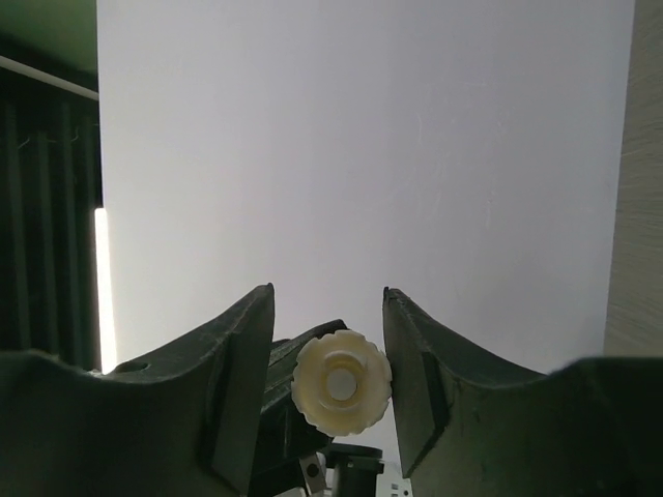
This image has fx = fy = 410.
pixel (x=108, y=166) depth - 81.6 centimeters
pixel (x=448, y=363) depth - 7.8 centimeters
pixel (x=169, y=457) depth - 6.2 centimeters
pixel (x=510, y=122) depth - 68.2 centimeters
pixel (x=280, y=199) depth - 76.3 centimeters
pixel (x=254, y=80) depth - 74.7 centimeters
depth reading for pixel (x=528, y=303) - 71.0 centimeters
